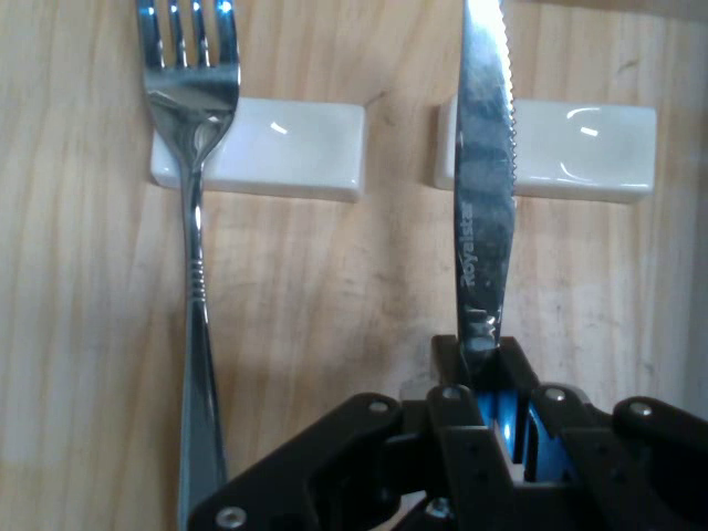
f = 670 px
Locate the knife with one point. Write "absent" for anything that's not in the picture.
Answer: (486,198)
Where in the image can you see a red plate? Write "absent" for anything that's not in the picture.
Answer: absent
